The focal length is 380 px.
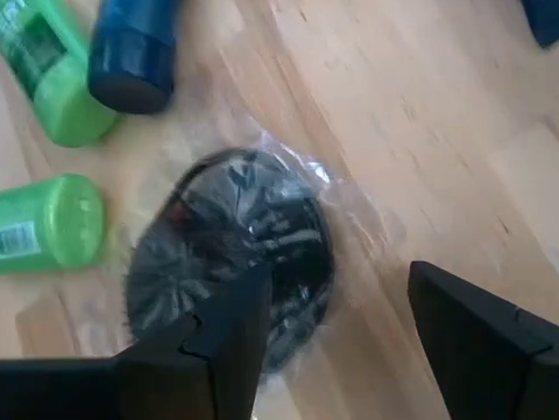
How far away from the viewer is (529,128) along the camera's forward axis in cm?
9.3

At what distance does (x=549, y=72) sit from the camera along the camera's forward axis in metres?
0.09

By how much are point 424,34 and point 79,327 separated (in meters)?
0.18

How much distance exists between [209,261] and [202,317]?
60 millimetres

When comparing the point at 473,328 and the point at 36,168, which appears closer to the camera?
the point at 473,328

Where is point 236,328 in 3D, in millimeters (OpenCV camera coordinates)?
(-8, 22, 72)

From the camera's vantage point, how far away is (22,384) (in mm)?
37

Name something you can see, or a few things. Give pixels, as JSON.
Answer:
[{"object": "clear wrapper", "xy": [236, 259]}]

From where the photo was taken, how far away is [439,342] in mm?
84

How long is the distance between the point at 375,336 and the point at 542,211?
56 mm

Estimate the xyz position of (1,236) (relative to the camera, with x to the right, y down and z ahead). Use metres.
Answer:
(-0.110, 0.010, 0.159)

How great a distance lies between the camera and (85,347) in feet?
0.55

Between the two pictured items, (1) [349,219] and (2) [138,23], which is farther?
(2) [138,23]

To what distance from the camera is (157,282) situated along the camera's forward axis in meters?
0.14

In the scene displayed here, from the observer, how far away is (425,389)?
10.0 cm

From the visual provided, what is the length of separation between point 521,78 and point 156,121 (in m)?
0.13

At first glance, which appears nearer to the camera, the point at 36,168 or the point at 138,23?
the point at 138,23

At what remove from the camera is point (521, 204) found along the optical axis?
92mm
